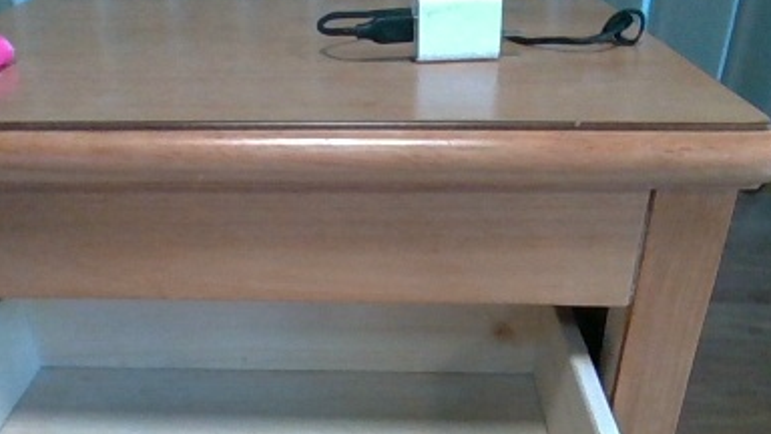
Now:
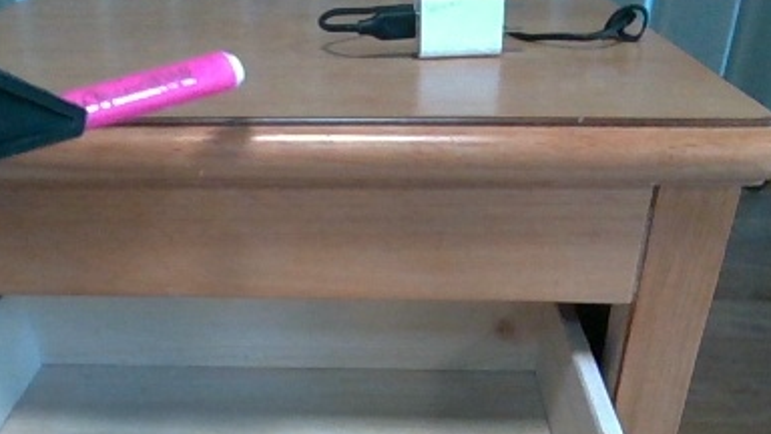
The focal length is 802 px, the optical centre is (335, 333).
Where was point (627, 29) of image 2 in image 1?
[624, 33]
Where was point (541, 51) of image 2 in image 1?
[538, 55]
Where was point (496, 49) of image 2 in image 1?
[494, 53]
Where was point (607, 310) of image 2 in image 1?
[604, 313]
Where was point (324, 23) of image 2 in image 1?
[322, 26]
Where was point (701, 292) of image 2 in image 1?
[698, 295]
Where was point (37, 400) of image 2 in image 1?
[36, 403]
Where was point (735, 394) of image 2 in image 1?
[733, 396]
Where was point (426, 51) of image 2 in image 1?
[424, 55]
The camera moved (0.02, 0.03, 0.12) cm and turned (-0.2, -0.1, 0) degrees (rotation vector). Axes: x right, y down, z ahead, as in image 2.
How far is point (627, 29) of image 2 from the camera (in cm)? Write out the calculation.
Same point in image 1: (624, 33)
Lens distortion: small
Without the rotation = (624, 33) rotated by (0.2, 0.1, 0) degrees = (626, 30)
Parallax in x = 626 - 627 = -1 px, too small to triangulate
Depth by eye ≈ 48.5 cm
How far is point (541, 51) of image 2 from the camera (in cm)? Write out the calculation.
Same point in image 1: (538, 55)
Lens distortion: small
Without the rotation = (538, 55) rotated by (0.2, 0.1, 0) degrees = (540, 52)
Parallax in x = 540 - 541 = -1 px, too small to triangulate
Depth by eye ≈ 45.8 cm
